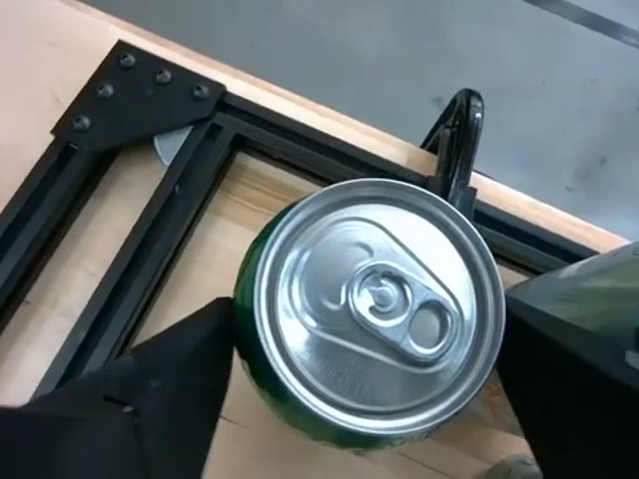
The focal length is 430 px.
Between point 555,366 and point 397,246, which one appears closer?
point 555,366

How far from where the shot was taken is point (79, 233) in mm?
212

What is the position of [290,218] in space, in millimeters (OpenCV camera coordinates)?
(-6, -5, 96)

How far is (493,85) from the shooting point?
129.7 centimetres

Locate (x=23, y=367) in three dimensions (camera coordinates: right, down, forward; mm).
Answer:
(-133, 58, 193)

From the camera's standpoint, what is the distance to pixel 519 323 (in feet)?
0.29

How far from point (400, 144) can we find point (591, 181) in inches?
48.75

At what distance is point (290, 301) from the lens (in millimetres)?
93

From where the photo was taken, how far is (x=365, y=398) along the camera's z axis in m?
0.09

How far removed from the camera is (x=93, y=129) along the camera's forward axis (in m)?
0.21

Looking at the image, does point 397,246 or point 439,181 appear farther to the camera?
point 439,181

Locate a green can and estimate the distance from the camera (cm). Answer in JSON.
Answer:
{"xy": [365, 319], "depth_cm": 9.2}

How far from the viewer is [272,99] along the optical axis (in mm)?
237

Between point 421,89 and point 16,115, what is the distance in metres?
1.20

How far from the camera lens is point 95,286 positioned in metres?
0.20

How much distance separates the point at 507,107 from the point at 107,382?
55.64 inches

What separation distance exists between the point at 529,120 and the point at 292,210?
1.37 metres

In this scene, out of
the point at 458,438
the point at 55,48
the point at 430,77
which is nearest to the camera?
the point at 458,438
